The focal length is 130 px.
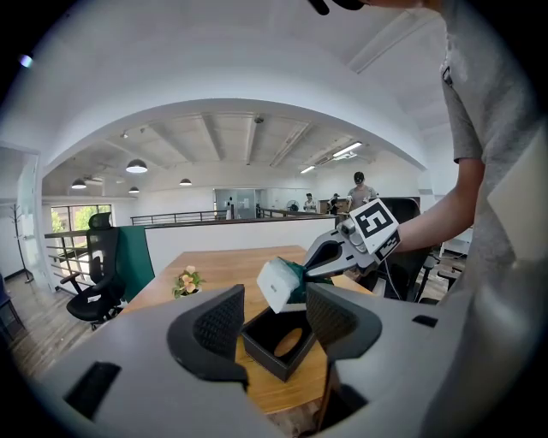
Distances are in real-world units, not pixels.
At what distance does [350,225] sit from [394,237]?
78 millimetres

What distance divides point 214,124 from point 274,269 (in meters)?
4.56

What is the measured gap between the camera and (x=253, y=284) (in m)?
0.56

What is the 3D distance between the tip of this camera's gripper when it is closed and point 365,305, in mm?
72

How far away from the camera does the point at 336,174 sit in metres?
5.10

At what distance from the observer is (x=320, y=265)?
0.756 feet

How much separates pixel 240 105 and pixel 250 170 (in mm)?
4893

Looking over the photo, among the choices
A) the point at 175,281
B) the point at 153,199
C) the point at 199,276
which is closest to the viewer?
the point at 175,281

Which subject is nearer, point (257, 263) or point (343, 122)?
point (257, 263)

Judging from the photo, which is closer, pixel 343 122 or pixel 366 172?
pixel 343 122

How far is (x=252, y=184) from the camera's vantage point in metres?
5.84

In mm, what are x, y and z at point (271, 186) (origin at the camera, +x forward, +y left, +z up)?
(5928, 124, 1552)

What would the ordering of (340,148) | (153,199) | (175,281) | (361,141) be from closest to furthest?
(175,281), (361,141), (340,148), (153,199)

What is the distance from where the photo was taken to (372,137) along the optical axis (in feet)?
5.02

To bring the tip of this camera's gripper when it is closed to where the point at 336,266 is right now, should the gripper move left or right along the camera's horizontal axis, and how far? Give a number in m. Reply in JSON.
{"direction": "right", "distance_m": 0.107}

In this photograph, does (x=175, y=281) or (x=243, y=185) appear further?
(x=243, y=185)

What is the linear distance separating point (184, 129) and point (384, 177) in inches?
256.52

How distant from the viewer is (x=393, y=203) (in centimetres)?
56.4

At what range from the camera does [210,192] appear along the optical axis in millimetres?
5518

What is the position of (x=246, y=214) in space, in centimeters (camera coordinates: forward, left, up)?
(598.4, 128.8, 27.1)

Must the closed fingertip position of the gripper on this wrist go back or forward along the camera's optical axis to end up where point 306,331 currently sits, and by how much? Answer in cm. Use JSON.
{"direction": "forward", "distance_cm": 15.9}

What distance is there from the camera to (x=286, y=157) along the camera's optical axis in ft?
17.80

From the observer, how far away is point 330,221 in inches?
49.27

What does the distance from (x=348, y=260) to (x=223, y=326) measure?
221 mm

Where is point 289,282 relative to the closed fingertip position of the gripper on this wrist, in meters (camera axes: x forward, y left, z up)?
(0.086, -0.018, -0.048)

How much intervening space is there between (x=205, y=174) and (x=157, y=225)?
17.509ft

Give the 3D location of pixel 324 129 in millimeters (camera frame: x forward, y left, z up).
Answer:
(3289, -1544, 2735)
